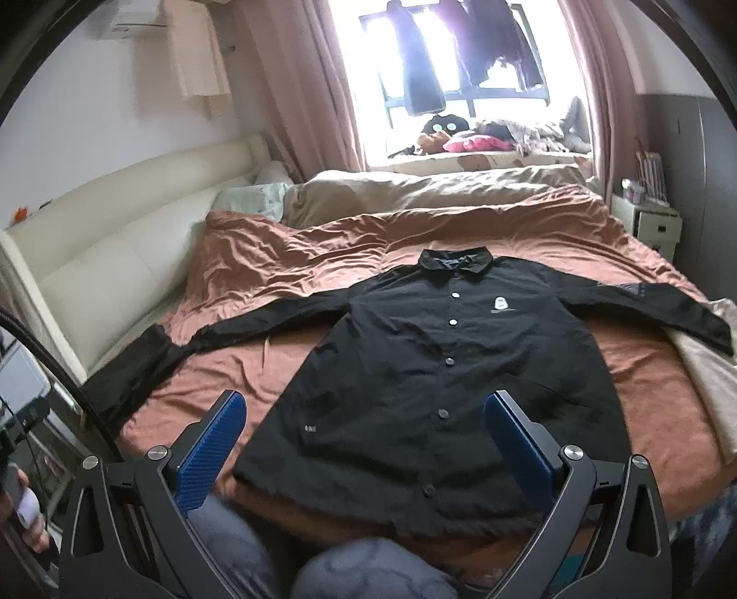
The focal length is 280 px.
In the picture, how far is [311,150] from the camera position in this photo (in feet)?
5.398

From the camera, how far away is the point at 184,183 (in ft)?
3.664

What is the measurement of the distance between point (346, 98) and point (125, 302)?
1.701 metres

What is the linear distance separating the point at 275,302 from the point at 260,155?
1.535 m

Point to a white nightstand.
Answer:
[654, 221]

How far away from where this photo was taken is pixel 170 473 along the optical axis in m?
0.066

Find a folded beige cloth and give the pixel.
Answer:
[710, 392]

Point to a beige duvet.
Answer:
(438, 189)

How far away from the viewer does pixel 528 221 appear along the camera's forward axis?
729 millimetres

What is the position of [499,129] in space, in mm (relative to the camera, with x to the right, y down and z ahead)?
(863, -1118, 1418)

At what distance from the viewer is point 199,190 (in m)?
1.220

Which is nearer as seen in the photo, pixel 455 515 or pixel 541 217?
pixel 455 515

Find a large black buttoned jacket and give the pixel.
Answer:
(442, 369)

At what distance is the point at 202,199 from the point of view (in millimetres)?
1210

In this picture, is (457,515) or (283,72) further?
(283,72)

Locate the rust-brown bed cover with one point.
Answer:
[286,258]

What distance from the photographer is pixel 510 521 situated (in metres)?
0.177

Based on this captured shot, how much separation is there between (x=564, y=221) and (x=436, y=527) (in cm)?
84.2

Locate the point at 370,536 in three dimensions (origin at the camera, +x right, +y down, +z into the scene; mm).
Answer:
(7, 224, 215)

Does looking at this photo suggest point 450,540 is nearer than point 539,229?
Yes

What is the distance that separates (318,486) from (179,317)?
88.1 cm

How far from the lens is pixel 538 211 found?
2.312 ft
